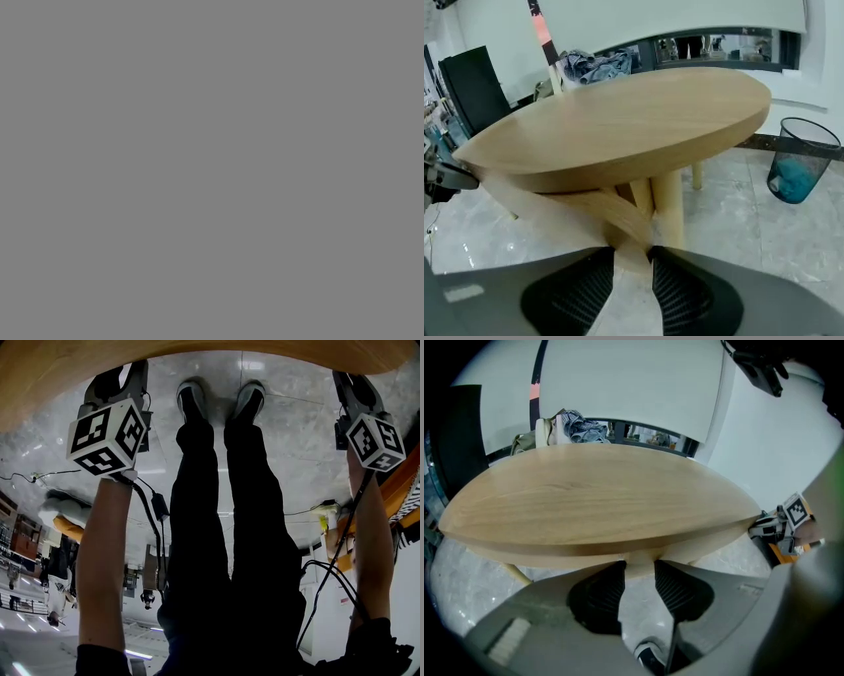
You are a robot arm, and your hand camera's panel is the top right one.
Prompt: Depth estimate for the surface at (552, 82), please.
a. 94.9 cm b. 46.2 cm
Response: a

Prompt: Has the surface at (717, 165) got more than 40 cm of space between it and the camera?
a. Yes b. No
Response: a

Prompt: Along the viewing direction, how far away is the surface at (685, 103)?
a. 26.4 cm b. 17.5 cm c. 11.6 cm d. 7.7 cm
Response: c

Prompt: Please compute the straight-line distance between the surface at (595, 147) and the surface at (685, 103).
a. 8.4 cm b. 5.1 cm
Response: a

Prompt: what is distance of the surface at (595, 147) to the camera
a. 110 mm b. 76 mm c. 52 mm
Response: b

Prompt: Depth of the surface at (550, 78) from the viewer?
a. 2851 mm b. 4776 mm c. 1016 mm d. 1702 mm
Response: c

